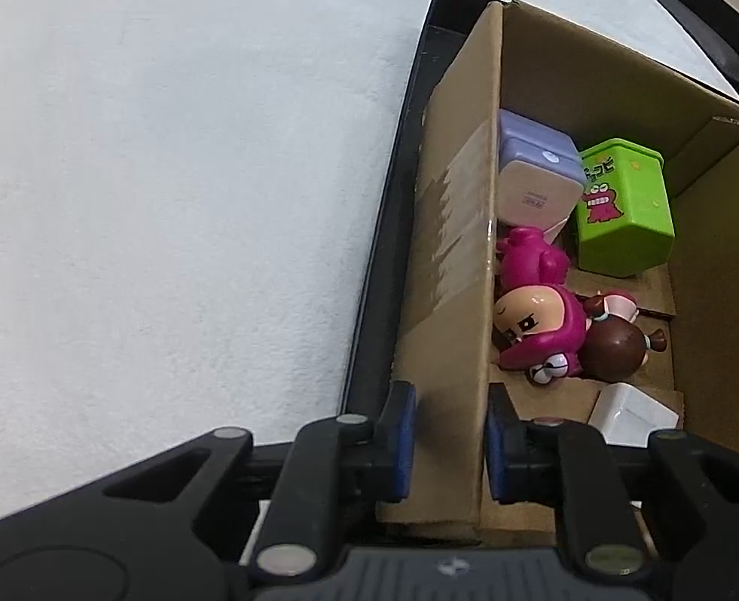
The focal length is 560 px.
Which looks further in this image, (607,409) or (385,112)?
(385,112)

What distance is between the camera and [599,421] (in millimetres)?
213

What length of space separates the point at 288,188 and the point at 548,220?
0.120 metres

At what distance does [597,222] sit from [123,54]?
266mm

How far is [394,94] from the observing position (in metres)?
0.298

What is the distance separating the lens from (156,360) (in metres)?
0.213

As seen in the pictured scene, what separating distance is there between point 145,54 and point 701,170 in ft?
1.016

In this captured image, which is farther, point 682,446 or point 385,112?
point 385,112

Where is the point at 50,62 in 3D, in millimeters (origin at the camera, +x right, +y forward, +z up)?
(-186, 261, 128)

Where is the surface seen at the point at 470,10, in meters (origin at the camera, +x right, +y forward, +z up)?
(0.058, 0.312, 0.179)

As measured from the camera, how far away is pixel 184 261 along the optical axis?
9.18 inches

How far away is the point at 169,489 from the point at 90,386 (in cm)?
14.0

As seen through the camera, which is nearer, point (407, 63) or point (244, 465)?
point (244, 465)

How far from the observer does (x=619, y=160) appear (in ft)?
0.768

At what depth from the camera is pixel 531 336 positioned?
21.2cm

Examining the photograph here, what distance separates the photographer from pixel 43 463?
0.613 feet

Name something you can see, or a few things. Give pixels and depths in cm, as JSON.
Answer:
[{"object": "white cloth", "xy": [119, 136], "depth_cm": 25.1}, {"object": "green tin", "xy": [624, 208], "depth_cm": 22.6}, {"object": "white block", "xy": [635, 412], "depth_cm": 21.1}, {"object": "purple case", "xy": [537, 178], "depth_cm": 22.4}, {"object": "black tray", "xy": [383, 242], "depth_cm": 23.8}]

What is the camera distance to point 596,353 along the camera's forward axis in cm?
22.3
